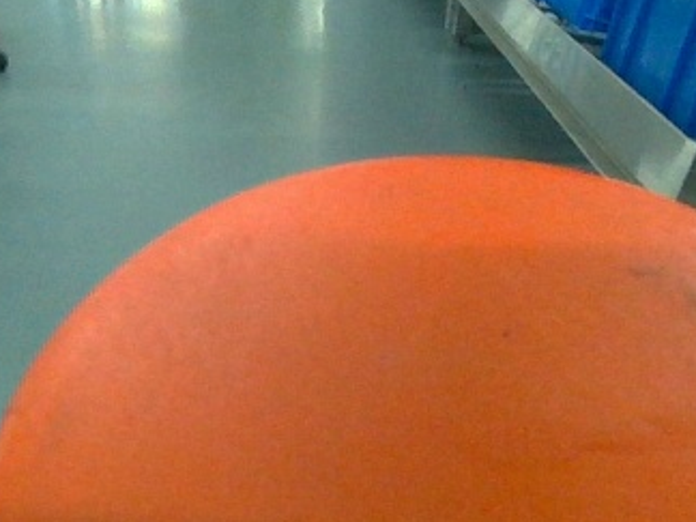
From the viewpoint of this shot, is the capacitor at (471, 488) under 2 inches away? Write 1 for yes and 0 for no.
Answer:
0
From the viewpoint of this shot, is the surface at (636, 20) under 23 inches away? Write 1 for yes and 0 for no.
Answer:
0
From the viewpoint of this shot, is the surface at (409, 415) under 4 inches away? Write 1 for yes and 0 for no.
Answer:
1
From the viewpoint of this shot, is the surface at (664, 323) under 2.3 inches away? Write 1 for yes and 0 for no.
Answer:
0
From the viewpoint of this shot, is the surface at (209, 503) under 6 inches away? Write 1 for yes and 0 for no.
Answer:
1
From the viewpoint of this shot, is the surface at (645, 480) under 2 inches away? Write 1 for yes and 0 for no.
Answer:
0
